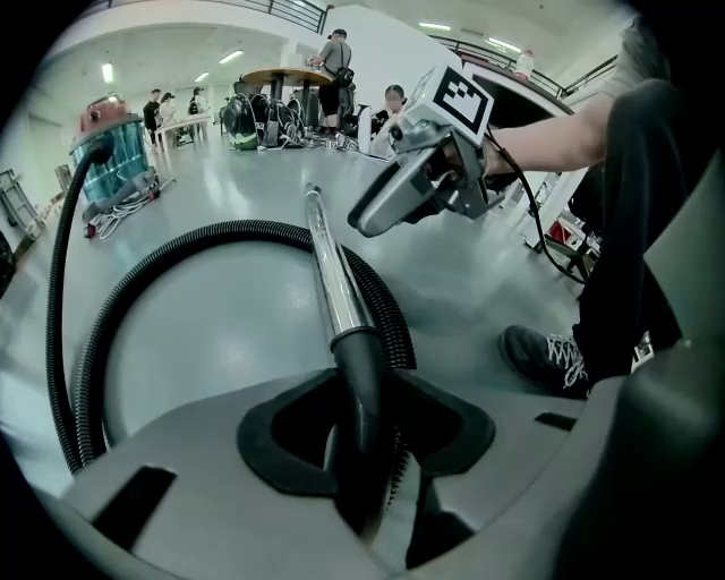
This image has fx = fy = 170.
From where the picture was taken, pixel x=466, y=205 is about 16.5 cm away.
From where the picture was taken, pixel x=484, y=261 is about 44.1 cm away.
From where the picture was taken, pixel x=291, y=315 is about 22.2 cm away.
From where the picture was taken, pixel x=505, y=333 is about 24.8 cm away.
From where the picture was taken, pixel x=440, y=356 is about 22.2 cm away.
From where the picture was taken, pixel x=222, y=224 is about 27.4 cm away.
